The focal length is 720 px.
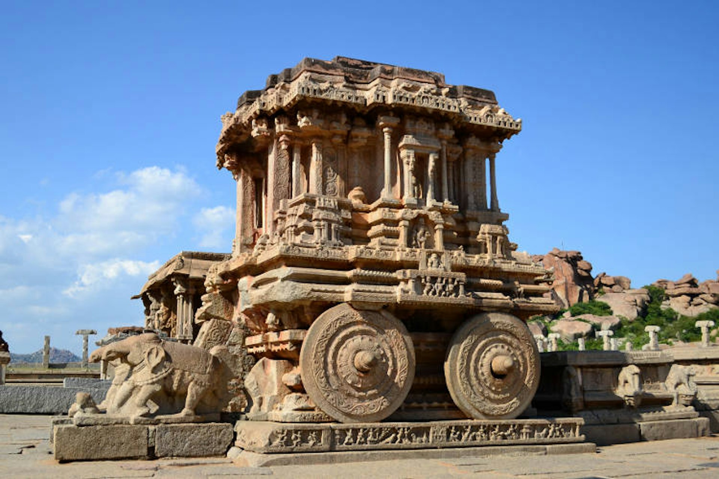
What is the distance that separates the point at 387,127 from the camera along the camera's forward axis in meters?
11.3

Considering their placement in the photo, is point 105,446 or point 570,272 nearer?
point 105,446

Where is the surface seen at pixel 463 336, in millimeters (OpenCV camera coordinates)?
(1457, 1363, 10180)

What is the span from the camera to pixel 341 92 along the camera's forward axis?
36.4 ft

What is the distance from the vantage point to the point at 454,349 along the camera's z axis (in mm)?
10133

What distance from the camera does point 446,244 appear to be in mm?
11602

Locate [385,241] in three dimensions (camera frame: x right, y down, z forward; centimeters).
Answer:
(39, 3, 1077)

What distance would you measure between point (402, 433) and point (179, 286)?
13954 mm

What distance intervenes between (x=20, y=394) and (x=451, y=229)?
32.8 ft

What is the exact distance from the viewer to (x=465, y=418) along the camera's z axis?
1026 centimetres

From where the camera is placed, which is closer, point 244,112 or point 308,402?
point 308,402

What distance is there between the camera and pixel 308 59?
11.5 meters

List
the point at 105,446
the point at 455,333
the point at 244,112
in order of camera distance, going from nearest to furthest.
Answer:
the point at 105,446, the point at 455,333, the point at 244,112

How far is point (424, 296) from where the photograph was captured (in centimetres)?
980

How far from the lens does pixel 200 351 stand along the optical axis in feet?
31.3

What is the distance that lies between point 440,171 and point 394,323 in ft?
10.3

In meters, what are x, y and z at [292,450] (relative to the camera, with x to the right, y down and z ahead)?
(-0.82, 2.56, 8.77)

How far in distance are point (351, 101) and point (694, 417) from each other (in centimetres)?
816

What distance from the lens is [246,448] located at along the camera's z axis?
8984 millimetres

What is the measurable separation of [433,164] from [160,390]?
536 cm

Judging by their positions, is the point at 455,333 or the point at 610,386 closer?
the point at 455,333

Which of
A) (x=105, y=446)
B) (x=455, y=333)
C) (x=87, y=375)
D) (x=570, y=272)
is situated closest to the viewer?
(x=105, y=446)

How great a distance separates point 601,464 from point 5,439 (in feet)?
27.7
